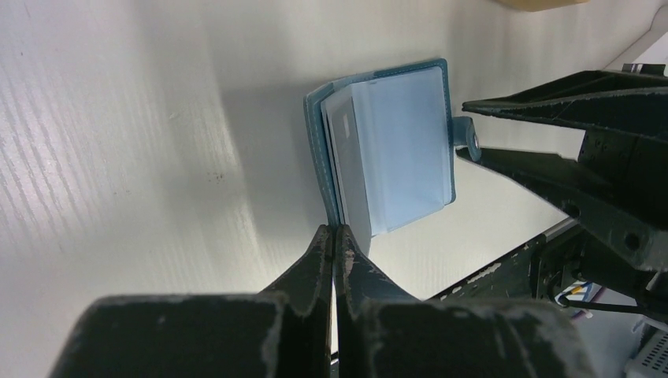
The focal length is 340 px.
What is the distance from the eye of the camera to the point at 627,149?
0.179 m

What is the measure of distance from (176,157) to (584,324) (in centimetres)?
56.8

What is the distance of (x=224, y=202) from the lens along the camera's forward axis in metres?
0.174

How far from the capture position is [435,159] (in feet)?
0.740

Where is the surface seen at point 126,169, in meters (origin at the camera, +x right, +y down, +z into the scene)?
(-0.093, -0.009, 0.148)

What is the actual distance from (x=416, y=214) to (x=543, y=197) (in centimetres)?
7.5

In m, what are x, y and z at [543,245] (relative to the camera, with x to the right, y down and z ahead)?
(0.216, 0.058, 0.358)

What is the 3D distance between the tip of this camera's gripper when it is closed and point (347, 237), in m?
0.027

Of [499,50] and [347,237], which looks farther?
[499,50]

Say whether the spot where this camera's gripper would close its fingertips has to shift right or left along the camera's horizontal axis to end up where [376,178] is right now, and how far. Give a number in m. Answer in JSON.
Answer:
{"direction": "right", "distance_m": 0.024}

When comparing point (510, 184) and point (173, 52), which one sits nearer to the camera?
point (173, 52)

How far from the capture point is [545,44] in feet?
0.930

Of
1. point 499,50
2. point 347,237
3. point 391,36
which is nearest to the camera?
point 347,237

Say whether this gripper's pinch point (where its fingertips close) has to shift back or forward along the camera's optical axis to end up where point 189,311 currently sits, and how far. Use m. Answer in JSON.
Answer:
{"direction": "back", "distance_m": 0.117}

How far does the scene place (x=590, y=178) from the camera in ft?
0.631

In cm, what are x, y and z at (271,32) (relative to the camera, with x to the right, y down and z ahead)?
(-3.3, -7.7, 16.7)

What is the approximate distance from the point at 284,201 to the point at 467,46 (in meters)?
0.167

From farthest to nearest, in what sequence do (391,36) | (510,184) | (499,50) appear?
(510,184) → (499,50) → (391,36)

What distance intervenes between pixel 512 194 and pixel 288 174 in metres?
0.222

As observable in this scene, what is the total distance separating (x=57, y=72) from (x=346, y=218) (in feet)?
0.464

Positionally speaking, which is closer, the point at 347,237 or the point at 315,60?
the point at 347,237

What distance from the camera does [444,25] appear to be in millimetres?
222

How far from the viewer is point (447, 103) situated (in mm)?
222

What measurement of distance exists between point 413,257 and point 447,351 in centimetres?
23.5

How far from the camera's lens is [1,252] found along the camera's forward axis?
0.132 meters

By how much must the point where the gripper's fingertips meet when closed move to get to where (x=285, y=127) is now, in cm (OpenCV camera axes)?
(-2.7, -5.2, 3.2)

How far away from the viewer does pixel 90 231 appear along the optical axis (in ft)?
0.479
